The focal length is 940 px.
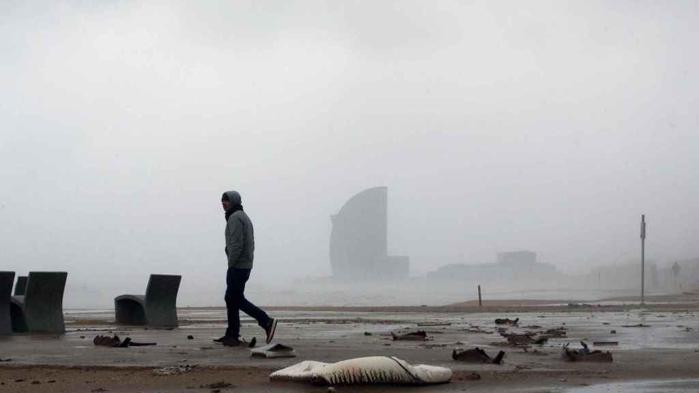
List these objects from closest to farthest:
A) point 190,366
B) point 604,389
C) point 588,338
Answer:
point 604,389 < point 190,366 < point 588,338

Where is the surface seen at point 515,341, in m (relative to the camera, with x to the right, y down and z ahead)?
(2.05, 1.79, 11.54)

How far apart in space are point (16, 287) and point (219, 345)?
1034 cm

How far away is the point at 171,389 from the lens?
7.08 m

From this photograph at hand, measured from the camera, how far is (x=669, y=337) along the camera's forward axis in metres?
13.1

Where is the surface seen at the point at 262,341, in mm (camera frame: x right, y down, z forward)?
(-1164, 1940, 12516)

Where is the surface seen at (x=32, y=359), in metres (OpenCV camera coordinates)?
(-3.26, 1.68, 9.61)

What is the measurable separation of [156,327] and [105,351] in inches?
233

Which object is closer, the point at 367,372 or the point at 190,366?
the point at 367,372

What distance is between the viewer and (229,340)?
11617 millimetres

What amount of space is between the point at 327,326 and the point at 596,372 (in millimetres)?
10195

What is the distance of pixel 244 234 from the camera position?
1215 cm

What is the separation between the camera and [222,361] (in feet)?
30.5

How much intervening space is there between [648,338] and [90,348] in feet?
24.4

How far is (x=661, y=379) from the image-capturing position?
295 inches

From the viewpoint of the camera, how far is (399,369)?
23.1ft

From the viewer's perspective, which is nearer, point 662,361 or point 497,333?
point 662,361

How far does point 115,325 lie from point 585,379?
478 inches

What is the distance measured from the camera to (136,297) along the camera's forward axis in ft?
56.0

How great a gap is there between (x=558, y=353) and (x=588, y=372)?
2.12m

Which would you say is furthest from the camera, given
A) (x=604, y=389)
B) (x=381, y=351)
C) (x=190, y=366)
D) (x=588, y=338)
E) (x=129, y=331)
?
(x=129, y=331)

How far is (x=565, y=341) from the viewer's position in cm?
1219

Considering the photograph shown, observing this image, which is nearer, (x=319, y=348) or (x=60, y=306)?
(x=319, y=348)
